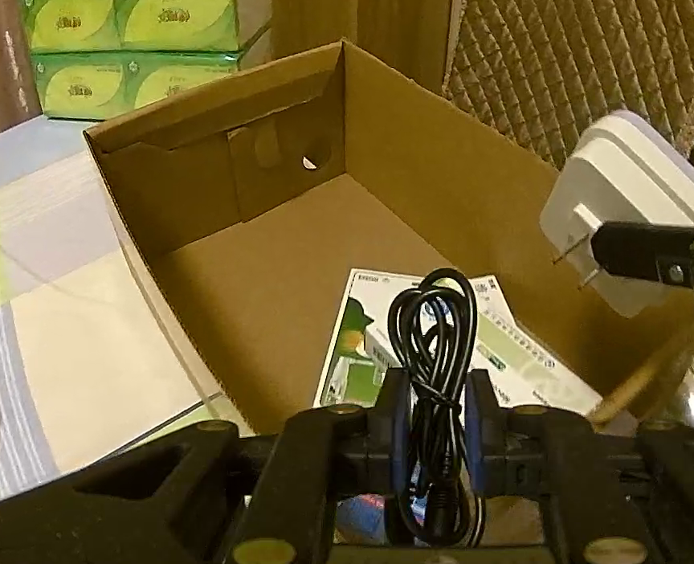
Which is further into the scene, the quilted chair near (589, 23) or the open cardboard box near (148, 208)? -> the quilted chair
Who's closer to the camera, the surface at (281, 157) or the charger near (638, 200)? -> the charger near (638, 200)
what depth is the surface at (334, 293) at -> approx. 42.1 centimetres
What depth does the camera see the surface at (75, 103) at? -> approx. 56.9 centimetres
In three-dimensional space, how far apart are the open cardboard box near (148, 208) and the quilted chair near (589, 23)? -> approx. 55.5 centimetres
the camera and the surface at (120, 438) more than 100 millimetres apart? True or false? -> true
